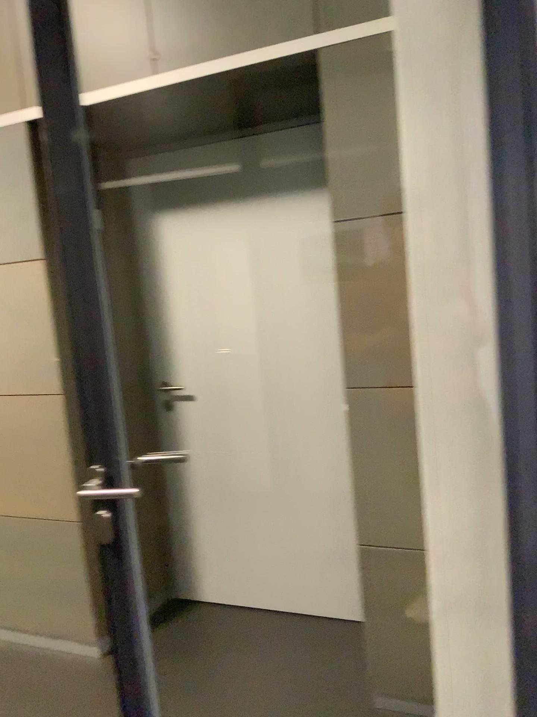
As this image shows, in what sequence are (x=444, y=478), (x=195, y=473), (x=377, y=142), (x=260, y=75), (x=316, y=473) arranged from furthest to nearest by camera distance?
(x=195, y=473) → (x=316, y=473) → (x=260, y=75) → (x=377, y=142) → (x=444, y=478)

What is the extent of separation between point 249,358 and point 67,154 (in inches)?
54.8

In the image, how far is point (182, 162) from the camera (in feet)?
8.07

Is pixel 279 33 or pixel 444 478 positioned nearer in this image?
pixel 444 478

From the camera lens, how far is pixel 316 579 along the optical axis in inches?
99.1

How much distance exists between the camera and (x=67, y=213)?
1.21 meters

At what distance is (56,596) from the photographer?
2418mm

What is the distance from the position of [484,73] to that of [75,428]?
1.79 meters

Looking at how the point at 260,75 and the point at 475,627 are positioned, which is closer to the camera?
the point at 475,627

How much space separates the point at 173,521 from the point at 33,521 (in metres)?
0.62

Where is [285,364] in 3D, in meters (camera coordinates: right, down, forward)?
(0.06, 0.03, 2.43)

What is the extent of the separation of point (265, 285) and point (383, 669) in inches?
56.5

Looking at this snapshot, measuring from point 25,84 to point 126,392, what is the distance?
126 centimetres

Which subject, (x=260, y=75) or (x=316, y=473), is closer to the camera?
(x=260, y=75)

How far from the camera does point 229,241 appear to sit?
2436 mm

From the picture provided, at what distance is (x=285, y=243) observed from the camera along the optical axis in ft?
7.72

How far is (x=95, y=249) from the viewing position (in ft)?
7.75

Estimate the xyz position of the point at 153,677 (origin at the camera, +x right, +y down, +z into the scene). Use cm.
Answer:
(-41, 114, 211)

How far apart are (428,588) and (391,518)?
0.73 ft

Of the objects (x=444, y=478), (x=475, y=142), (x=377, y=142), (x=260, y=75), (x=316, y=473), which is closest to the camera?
(x=475, y=142)

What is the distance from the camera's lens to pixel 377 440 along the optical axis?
182 centimetres

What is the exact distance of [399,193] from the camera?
1390mm

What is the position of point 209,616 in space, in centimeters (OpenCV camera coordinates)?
(-26, 113, 260)
